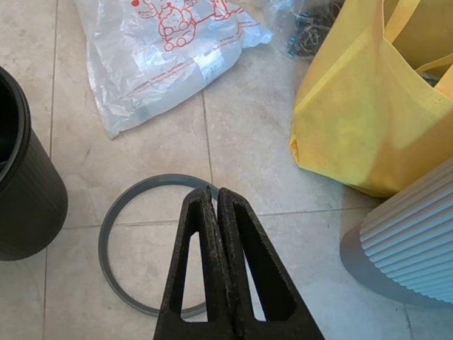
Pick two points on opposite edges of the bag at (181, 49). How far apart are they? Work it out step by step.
True size ≈ 36.2 cm
Opposite edges: (87, 67), (270, 33)
Size in pixels = √((270 − 87)² + (67 − 33)²) = 186 px
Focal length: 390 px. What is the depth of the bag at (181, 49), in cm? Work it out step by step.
Distance from the camera = focal length × true size / size in pixels = 390 × 36.2 / 186 = 75.9 cm
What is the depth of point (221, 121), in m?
0.76
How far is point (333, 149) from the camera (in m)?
0.64
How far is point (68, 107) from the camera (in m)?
0.77
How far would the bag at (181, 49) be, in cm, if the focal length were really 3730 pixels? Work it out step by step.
Distance from the camera = focal length × true size / size in pixels = 3730 × 36.2 / 186 = 725.9 cm
